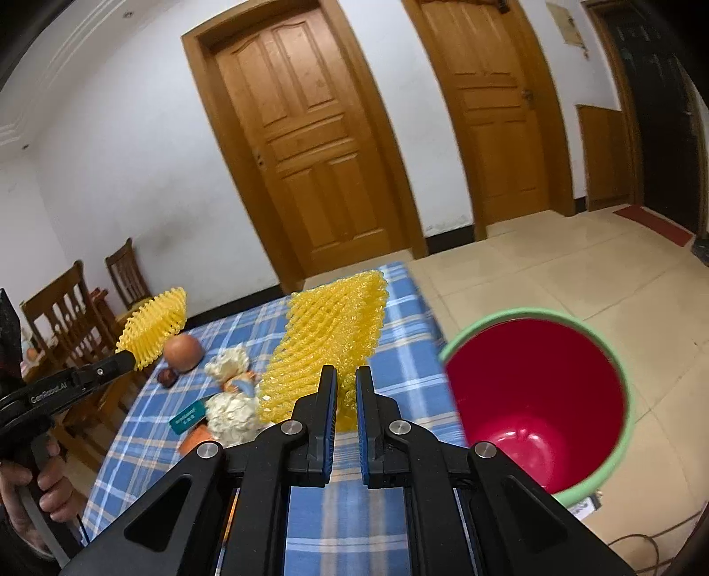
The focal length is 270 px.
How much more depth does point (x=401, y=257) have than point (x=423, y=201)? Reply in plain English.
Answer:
Depth difference is 0.28 metres.
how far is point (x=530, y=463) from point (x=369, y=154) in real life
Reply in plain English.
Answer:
1.74 metres
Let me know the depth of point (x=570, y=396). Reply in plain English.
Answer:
Around 0.28 metres.
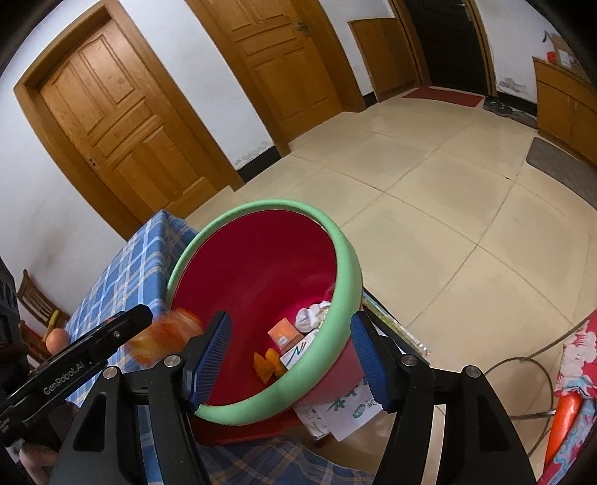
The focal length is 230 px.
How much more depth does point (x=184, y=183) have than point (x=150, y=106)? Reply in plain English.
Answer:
Depth difference is 0.46 metres.
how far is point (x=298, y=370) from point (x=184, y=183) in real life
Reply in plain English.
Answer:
1.84 metres
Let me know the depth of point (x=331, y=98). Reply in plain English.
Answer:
Around 1.76 metres.
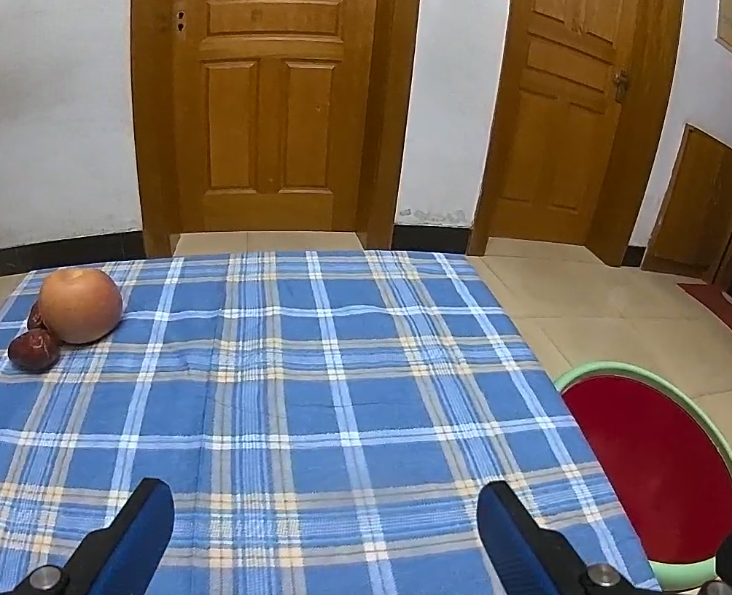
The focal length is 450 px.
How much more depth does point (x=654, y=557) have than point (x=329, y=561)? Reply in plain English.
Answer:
Depth difference is 0.17 metres.
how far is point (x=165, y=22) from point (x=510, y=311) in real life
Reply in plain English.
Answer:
1.67 metres
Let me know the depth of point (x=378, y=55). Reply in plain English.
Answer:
Around 1.56 metres.
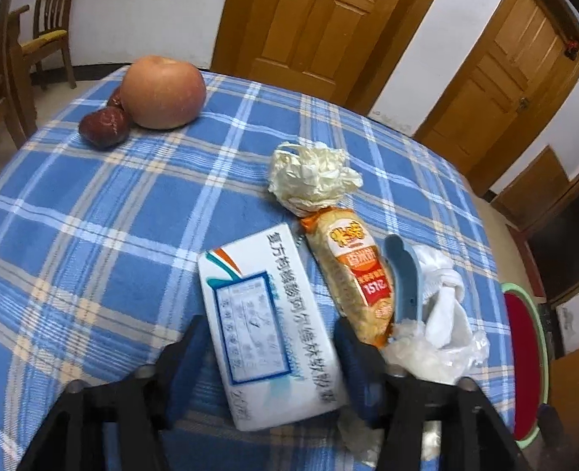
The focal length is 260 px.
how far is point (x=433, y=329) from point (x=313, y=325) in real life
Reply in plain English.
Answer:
0.08 metres
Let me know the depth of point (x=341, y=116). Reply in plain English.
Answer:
Around 0.31 metres.
